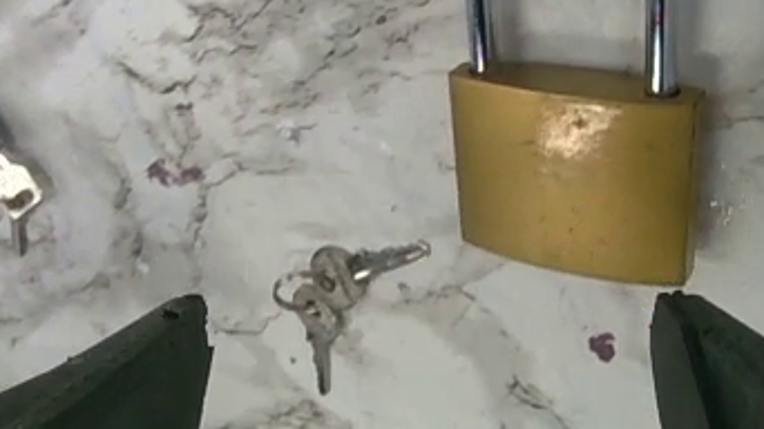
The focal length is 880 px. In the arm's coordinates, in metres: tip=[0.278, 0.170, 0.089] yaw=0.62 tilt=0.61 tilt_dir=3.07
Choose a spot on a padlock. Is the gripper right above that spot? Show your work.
Padlock: pixel (579, 159)
Spot straight below the gripper: (564, 179)
Offset right in the picture ≈ 0.003 m
Offset up in the picture ≈ 0.006 m
Picture right, in the arm's axes = (cos(yaw), sin(yaw)) = (cos(0.62), sin(0.62)) = (0.814, 0.581)
Picture up, in the arm's axes = (-sin(yaw), cos(yaw)) = (-0.581, 0.814)
Move = offset right · picture right + offset up · picture up = 0.003 · (0.814, 0.581) + 0.006 · (-0.581, 0.814) = (-0.001, 0.007) m
Goal = tip + move = (0.278, 0.170) + (-0.001, 0.007) = (0.277, 0.177) m
Distance to move = √((-0.001)² + 0.007²) = 0.007 m
Lined up (within 0.02 m)? 0.007 < 0.02, so yes
